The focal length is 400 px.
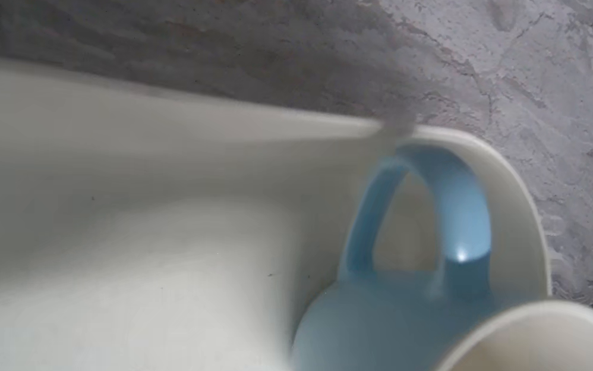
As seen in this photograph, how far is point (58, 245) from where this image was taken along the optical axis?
143 millimetres

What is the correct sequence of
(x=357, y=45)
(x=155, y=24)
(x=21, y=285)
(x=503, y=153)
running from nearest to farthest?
(x=21, y=285), (x=155, y=24), (x=357, y=45), (x=503, y=153)

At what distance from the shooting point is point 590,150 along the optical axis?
0.907ft

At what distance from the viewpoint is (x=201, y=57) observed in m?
0.17

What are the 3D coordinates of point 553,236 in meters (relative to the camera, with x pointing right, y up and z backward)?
(0.177, -0.032, -0.252)

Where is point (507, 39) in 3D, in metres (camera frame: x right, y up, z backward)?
(0.136, 0.087, -0.244)

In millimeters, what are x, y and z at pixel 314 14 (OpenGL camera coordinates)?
(10, 73, -188)

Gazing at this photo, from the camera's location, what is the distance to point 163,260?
155 mm

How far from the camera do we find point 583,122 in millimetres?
273

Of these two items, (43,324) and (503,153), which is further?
(503,153)

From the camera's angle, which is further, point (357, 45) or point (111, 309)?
point (357, 45)

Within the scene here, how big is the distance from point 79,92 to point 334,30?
0.11 m

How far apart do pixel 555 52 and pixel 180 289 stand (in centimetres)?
28.0

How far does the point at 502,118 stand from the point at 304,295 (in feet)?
0.54

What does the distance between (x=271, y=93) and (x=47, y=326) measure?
113 mm

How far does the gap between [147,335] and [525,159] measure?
9.16 inches

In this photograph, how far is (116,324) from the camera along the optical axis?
147mm

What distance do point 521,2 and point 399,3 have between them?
0.349ft

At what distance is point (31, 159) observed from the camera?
0.14m

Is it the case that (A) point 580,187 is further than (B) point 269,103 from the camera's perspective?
Yes

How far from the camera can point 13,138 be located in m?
0.14

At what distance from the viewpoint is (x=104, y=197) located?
0.491ft

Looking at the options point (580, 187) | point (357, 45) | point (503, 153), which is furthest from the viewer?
point (580, 187)
